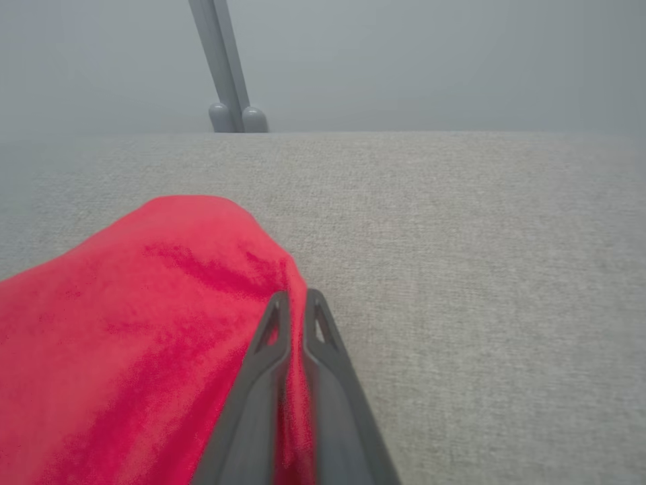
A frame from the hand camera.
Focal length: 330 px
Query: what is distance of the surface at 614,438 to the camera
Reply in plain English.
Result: Maybe 12.1 centimeters.
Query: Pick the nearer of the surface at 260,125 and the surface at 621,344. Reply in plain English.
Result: The nearer one is the surface at 621,344.
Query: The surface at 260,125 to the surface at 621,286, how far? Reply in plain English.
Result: About 52.8 centimeters.
